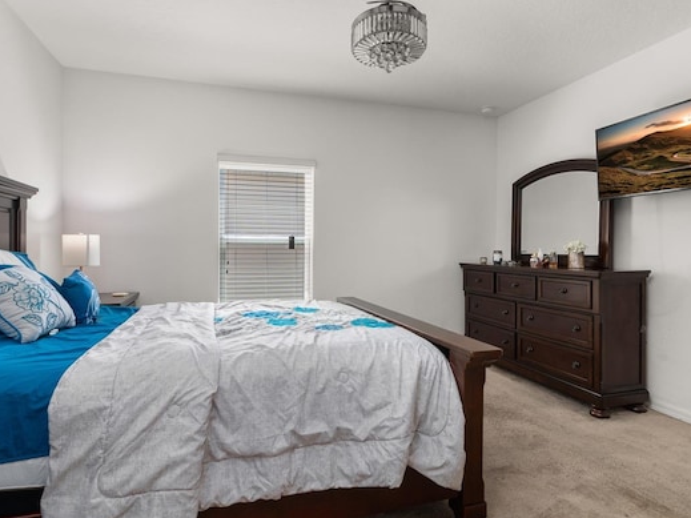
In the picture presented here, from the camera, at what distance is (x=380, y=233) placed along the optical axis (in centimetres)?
443

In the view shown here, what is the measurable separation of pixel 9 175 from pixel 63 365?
2.08 metres

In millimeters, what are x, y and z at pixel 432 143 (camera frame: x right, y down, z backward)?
(940, -1261, -4605)

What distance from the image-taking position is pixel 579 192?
375 centimetres

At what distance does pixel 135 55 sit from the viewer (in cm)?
329

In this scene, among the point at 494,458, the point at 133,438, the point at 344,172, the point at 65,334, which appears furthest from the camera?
the point at 344,172

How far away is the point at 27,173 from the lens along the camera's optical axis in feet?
9.63

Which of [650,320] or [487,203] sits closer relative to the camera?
[650,320]

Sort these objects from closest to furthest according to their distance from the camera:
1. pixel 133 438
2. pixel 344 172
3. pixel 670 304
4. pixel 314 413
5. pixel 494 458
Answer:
1. pixel 133 438
2. pixel 314 413
3. pixel 494 458
4. pixel 670 304
5. pixel 344 172

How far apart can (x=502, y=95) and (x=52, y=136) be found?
4029mm

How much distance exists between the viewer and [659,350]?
311cm

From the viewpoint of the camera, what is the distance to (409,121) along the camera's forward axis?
4.52 m

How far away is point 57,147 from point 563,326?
14.2ft

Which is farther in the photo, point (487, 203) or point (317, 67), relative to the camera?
point (487, 203)

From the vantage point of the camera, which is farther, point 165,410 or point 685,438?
point 685,438

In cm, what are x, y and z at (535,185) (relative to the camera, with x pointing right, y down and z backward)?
(191, -73, -426)

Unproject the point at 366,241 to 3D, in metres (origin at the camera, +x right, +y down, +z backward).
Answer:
(0.22, -0.18, -4.39)

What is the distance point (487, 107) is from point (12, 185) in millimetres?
4213

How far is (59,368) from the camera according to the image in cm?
131

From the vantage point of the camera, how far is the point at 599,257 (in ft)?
11.4

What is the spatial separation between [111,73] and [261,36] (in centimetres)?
158

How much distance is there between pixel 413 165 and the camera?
4.55m

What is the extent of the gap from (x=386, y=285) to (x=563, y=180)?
1.95 meters
